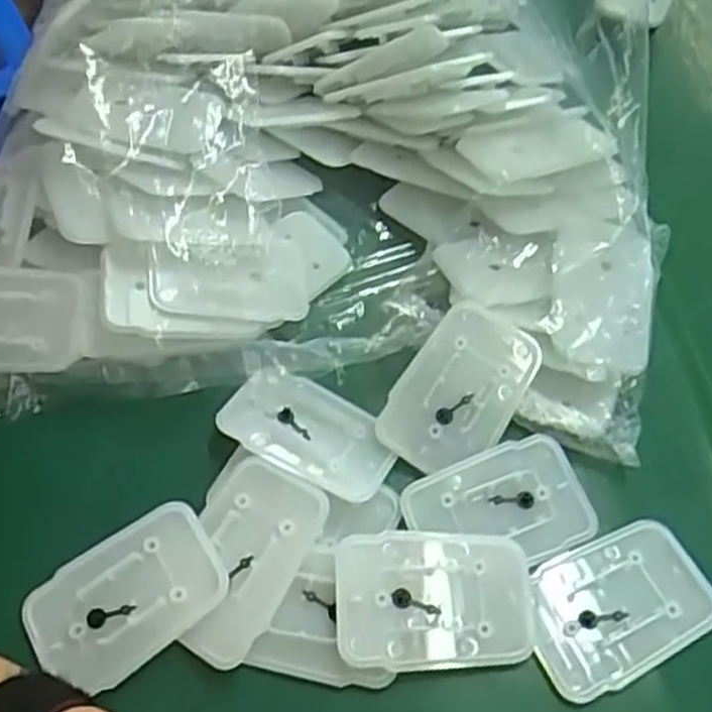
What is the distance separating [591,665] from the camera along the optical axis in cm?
28.7

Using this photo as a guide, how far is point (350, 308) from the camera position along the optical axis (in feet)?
1.17

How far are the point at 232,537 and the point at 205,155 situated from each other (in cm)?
16.1

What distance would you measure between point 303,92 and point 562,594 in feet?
0.84

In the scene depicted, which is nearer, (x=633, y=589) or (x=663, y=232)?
(x=633, y=589)

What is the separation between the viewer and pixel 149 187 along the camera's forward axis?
332 millimetres

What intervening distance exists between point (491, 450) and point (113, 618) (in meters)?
0.15

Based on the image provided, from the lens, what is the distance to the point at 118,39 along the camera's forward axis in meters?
0.35

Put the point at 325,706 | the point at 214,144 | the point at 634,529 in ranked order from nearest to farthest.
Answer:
the point at 325,706 < the point at 634,529 < the point at 214,144

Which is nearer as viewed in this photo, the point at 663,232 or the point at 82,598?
the point at 82,598

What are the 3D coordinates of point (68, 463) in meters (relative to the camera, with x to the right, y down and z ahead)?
(-0.122, 0.045, 0.337)

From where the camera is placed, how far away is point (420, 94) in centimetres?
37.7

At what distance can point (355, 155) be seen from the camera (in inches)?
15.32

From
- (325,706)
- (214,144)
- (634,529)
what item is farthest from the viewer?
(214,144)

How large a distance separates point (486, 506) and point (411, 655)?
0.203 feet

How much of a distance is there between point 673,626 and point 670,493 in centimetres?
5.0

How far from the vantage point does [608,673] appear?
286 millimetres

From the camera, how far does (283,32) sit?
0.36 m

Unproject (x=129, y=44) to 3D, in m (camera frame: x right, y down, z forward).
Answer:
(-0.103, -0.141, 0.353)

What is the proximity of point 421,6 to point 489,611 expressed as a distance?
10.73 inches

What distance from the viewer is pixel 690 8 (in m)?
0.47

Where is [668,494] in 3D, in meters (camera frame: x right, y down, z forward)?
(0.120, 0.053, 0.319)
